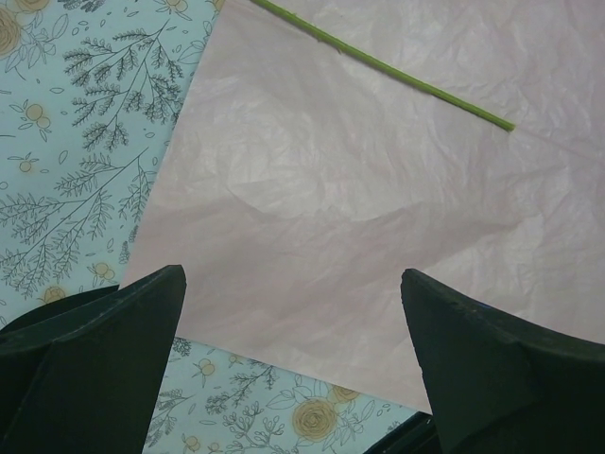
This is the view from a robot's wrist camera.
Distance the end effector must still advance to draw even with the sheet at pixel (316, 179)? 14.6 cm
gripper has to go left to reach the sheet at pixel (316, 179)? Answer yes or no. no
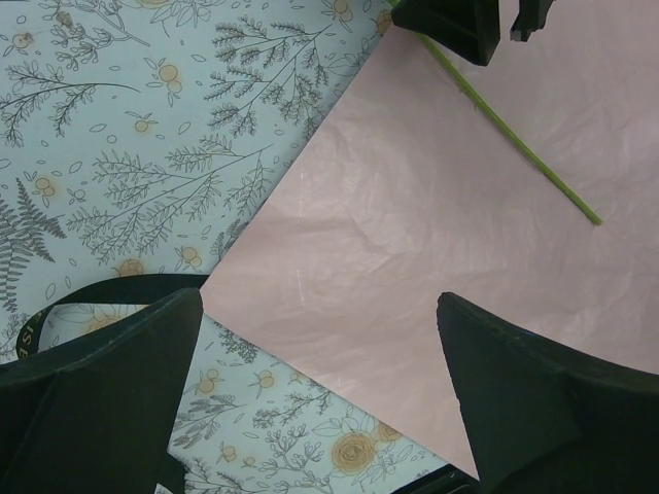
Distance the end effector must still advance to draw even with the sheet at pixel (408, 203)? 16.1 cm
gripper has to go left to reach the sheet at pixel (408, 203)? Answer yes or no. no
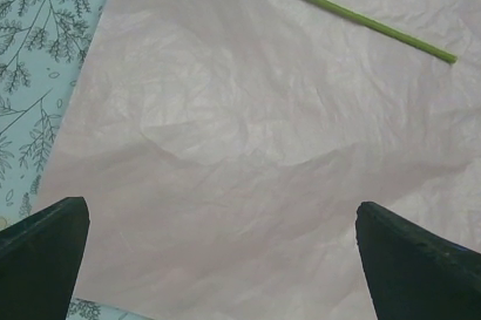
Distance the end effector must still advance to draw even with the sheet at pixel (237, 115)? 15.9 cm
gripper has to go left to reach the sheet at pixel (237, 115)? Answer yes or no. no
